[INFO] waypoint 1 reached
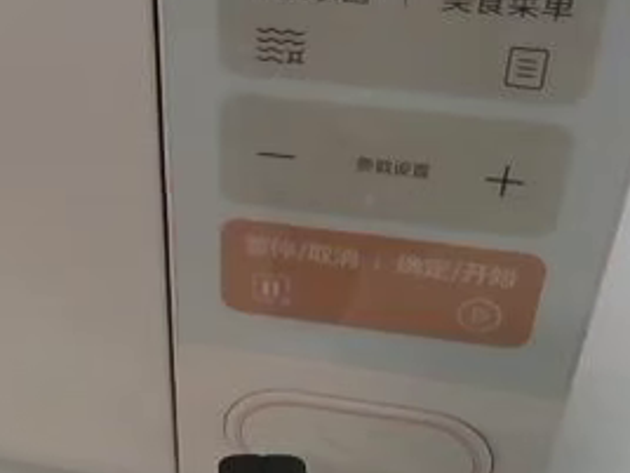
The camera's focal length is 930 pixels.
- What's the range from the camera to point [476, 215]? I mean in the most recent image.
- 6.3 inches
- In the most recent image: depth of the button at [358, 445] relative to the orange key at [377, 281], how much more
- 1.1 inches
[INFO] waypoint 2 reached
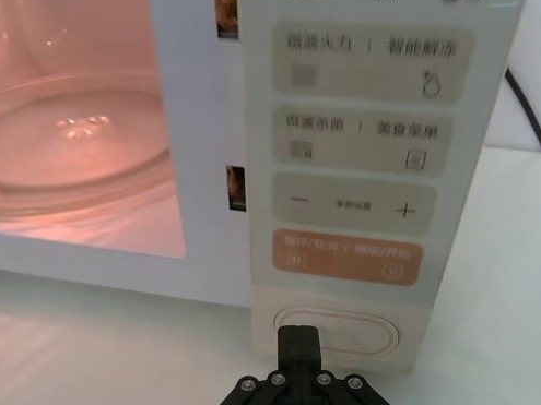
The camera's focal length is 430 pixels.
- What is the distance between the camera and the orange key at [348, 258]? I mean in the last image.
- 6.7 inches
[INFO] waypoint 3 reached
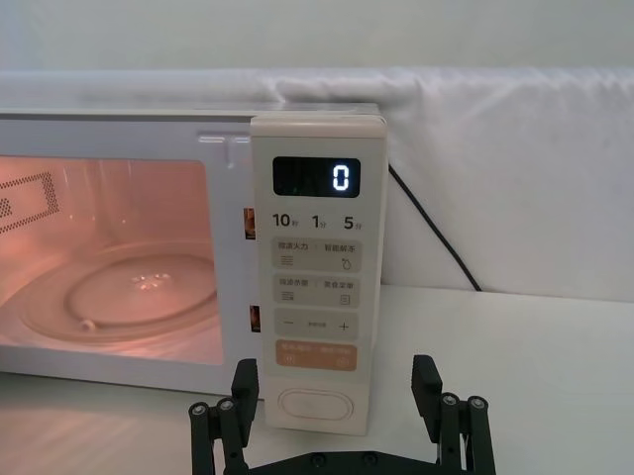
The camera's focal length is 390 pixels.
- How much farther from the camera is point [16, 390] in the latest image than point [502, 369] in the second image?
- 5.0 inches
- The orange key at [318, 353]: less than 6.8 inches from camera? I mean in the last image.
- No
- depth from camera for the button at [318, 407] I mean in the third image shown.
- 11.5 inches
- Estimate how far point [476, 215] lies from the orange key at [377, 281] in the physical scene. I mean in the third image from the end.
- 0.9 inches
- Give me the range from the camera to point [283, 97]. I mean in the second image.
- 5.4 inches
